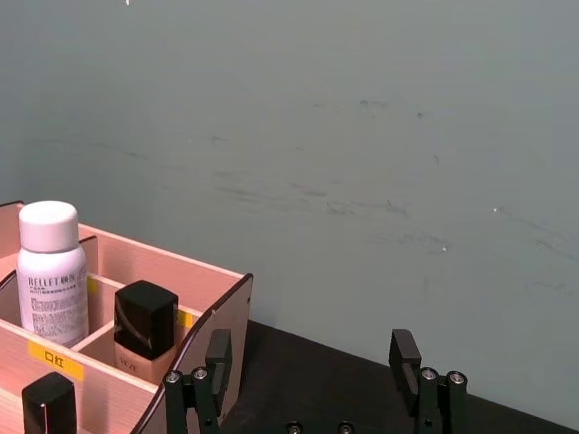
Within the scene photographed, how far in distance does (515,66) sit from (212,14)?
308mm

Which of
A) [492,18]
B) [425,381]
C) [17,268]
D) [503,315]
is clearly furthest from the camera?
[503,315]

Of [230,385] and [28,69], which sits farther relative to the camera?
[28,69]

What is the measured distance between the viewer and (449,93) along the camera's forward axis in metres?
0.368

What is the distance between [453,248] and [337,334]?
17.5 centimetres

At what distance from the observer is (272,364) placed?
424 millimetres

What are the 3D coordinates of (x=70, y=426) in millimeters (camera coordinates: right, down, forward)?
(-124, 118, 222)

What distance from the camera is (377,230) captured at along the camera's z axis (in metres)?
0.429

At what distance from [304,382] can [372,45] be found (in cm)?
34.4

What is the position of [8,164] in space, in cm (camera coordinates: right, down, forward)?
(-43.0, -8.0, 60.2)

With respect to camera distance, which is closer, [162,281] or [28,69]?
[162,281]

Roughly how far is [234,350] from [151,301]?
10.4cm

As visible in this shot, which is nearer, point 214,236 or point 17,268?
point 17,268

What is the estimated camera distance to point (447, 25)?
35.3 centimetres

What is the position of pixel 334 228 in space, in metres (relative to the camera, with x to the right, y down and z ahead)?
(0.050, 0.012, 0.445)

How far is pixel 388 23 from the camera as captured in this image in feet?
1.214

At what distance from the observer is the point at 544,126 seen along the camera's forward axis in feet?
1.142

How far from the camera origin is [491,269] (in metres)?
0.398

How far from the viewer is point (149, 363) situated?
0.268 meters

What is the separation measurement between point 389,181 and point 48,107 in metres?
0.472

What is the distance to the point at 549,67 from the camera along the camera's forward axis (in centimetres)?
33.5

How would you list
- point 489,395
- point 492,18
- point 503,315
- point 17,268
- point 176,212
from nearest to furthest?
point 17,268 < point 492,18 < point 503,315 < point 489,395 < point 176,212

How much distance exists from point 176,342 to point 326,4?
0.338 m
